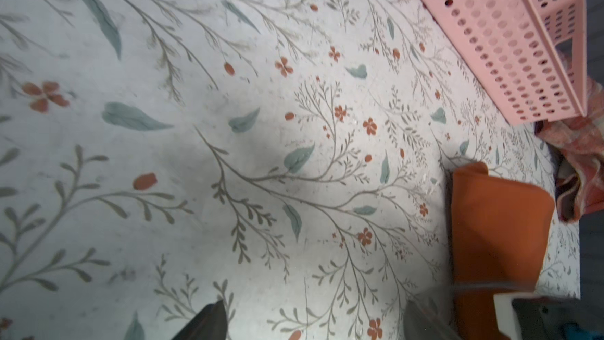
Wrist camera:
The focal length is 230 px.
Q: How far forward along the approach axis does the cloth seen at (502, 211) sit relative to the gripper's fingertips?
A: 5.4 inches
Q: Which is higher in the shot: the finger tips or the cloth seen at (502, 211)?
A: The cloth seen at (502, 211)
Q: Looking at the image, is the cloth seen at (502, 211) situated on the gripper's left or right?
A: Right
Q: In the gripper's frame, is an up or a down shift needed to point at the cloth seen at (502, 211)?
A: Down
